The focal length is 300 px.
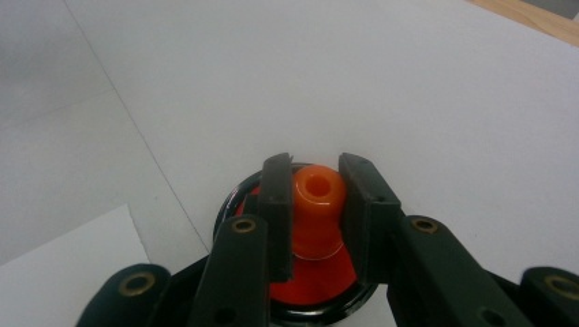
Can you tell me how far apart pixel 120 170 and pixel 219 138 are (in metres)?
0.05

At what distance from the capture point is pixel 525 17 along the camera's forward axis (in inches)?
11.49

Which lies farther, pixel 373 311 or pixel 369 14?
pixel 369 14

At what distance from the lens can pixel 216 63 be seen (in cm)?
20.7

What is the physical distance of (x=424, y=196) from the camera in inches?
5.66

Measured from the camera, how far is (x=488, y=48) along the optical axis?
22.4cm

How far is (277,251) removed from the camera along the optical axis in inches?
2.99

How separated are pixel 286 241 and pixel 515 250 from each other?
0.11m

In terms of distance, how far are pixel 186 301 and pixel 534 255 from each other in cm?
14.3

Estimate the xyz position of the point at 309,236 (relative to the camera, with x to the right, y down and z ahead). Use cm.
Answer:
(0.6, 2.3, 9.2)

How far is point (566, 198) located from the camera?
5.67 inches

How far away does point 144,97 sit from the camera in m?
0.18

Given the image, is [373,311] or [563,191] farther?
[563,191]

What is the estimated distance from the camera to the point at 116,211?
0.14 metres

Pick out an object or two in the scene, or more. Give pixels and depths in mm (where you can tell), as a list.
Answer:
- orange spout-like nozzle (316, 187): 95 mm
- red disc (310, 284)

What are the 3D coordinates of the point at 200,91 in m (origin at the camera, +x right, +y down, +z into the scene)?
(-0.056, -0.045, 0.188)

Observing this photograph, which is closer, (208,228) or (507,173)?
(208,228)

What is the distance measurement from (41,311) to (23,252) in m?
0.03
